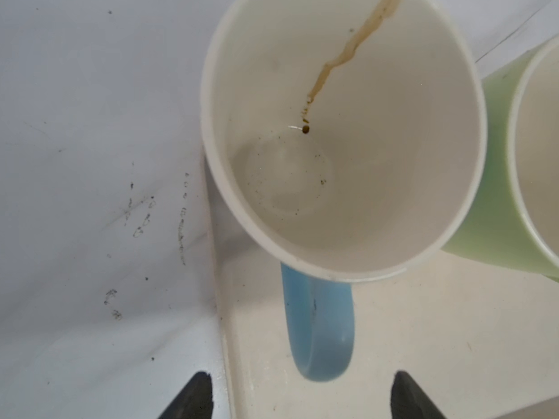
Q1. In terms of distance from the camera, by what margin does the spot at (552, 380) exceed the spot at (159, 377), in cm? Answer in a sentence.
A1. From the camera, the spot at (552, 380) is more distant than the spot at (159, 377) by 3.6 centimeters.

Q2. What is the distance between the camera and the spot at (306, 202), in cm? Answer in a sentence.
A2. The camera is separated from the spot at (306, 202) by 17.6 centimeters.

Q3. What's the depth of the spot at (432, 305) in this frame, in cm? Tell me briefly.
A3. The depth of the spot at (432, 305) is 19.3 centimeters.

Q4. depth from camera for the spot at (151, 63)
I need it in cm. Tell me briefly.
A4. The scene depth at the spot at (151, 63) is 17.5 centimeters.

